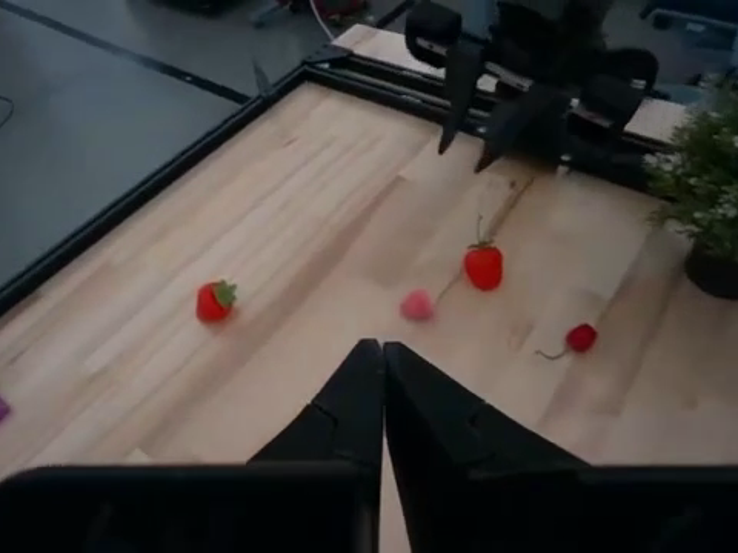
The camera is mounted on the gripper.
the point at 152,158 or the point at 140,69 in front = the point at 152,158
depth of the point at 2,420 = 1.5 feet
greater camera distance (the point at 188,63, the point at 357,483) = the point at 188,63
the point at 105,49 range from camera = 8.9 feet
